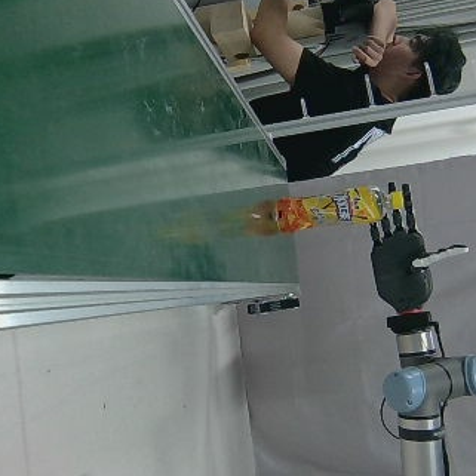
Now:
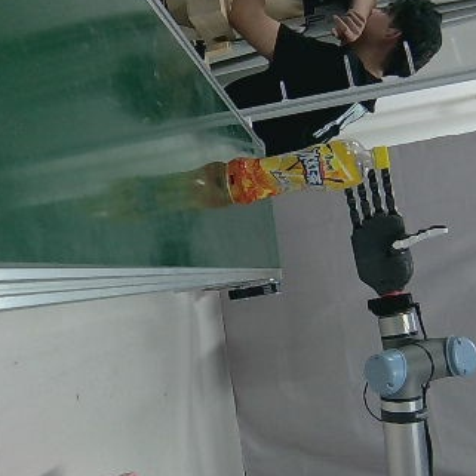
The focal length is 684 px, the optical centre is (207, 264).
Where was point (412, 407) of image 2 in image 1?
[431, 425]
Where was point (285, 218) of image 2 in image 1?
[303, 234]
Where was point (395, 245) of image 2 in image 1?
[415, 263]
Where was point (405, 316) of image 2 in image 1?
[424, 334]
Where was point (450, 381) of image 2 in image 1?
[467, 400]
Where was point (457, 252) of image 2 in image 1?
[475, 271]
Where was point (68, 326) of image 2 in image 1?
[97, 337]
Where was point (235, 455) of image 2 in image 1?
[249, 469]
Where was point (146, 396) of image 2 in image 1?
[166, 407]
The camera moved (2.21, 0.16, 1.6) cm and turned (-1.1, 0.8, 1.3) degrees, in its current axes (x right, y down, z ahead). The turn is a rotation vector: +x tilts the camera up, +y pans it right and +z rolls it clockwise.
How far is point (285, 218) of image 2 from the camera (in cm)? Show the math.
Same point in image 1: (303, 234)
Lens distortion: small
Without the rotation = (303, 234) rotated by (1.1, -0.8, -1.3) degrees = (293, 219)
Shift in x = 293 - 285 = 8 px, too small to triangulate
Depth: about 175.4 cm
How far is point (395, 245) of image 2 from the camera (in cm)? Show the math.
Same point in image 1: (415, 263)
Lens distortion: small
Without the rotation = (415, 263) rotated by (1.1, -0.8, -1.3) degrees = (404, 245)
Shift in x = 404 - 395 = 9 px, too small to triangulate
Depth: about 135.1 cm
